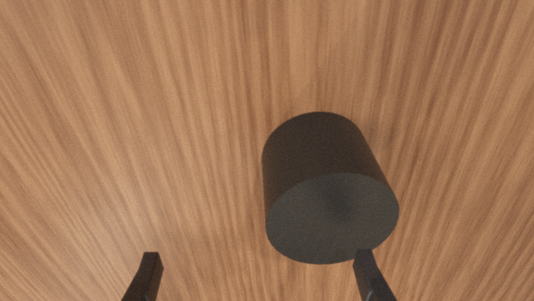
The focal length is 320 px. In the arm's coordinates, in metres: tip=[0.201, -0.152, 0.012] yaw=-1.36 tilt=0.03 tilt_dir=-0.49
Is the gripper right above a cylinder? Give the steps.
Cylinder: at (324, 191)
Spot straight below the gripper: (255, 167)
Offset right in the image ≈ 0.025 m
Offset up in the image ≈ 0.024 m (measured parallel to the ground, though from here the point appears below the landing spot)
Image right, in the arm's axes = (cos(yaw), sin(yaw)) = (cos(-1.36), sin(-1.36)) = (0.209, -0.978)
Image up, in the arm's axes = (-sin(yaw), cos(yaw)) = (0.978, 0.209)
Move = offset right × image right + offset up × image up = 0.025 × (0.209, -0.978) + 0.024 × (0.978, 0.209) = (0.029, -0.019) m
Target = tip + move = (0.201, -0.152) + (0.029, -0.019) = (0.230, -0.171) m
Length of the move = √(0.029² + (-0.019)²) = 0.035 m
Lined up (within 0.02 m)? 0.035 ≥ 0.02, so no
